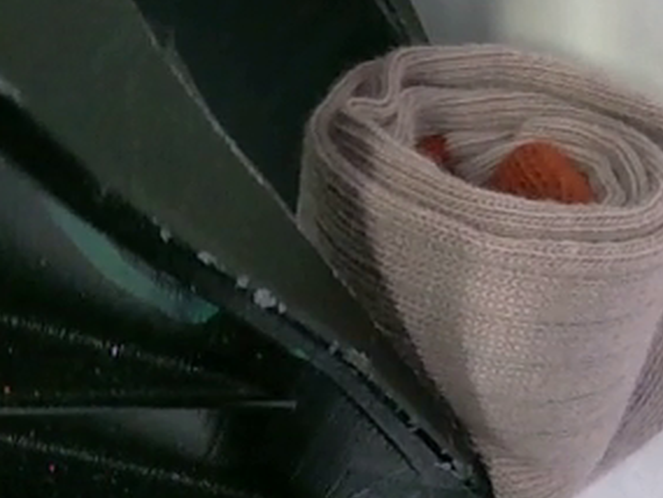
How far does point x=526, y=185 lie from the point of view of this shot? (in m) I'd say 0.099 m.
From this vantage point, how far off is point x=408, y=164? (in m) I'd estimate 0.089 m.
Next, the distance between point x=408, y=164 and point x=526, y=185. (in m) My estimate is 0.018 m.
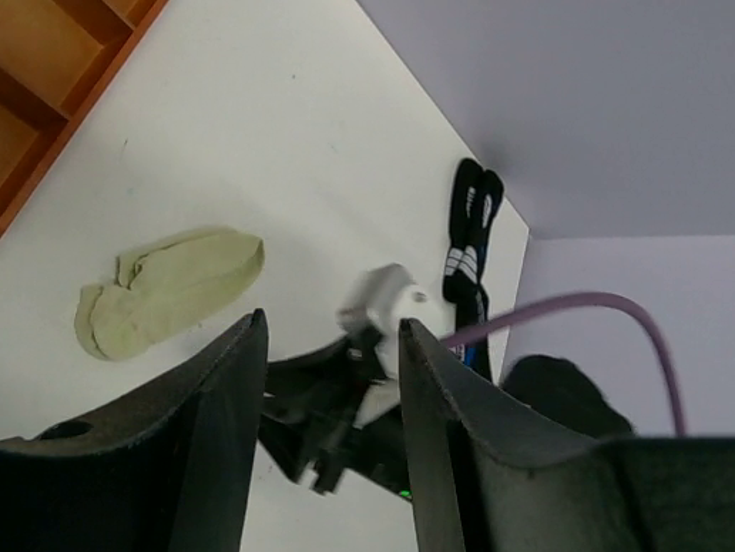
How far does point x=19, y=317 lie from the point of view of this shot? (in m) I'd say 0.374 m.
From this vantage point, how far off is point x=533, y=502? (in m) I'd estimate 0.048 m.
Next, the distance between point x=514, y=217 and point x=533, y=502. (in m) My estimate is 0.986 m.
